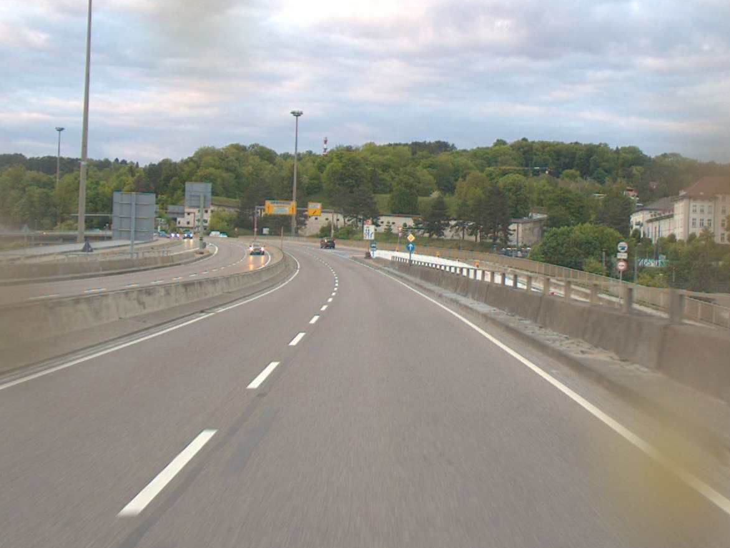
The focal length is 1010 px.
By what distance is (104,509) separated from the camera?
20.6ft

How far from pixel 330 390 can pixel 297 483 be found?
4.92 m

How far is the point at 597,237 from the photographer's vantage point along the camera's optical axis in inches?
2378

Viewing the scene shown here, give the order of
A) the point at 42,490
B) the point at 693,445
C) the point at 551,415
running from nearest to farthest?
the point at 42,490 < the point at 693,445 < the point at 551,415

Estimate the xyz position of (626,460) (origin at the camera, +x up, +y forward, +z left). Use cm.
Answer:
(-139, 781, -204)

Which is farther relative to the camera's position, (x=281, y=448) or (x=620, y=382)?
(x=620, y=382)

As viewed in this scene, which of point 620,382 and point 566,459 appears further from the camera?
point 620,382

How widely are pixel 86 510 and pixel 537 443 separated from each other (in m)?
3.86

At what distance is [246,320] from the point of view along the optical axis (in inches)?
967

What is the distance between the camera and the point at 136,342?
59.3ft

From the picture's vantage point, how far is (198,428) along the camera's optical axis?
359 inches

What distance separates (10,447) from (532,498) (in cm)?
432

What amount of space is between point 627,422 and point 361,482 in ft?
11.8

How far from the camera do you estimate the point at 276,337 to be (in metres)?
19.9

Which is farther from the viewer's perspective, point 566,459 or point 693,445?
point 693,445

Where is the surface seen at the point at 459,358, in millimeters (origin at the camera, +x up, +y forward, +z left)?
(-1266, 15681, -1472)

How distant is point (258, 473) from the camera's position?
718 cm

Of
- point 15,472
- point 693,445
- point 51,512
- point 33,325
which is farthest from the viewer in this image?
point 33,325

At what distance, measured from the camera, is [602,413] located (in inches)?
398

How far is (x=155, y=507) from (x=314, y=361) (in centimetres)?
882

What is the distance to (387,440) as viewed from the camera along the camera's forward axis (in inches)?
341

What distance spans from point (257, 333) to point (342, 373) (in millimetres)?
7307

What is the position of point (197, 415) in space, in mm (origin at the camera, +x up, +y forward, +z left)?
(-1303, 9826, 1610)
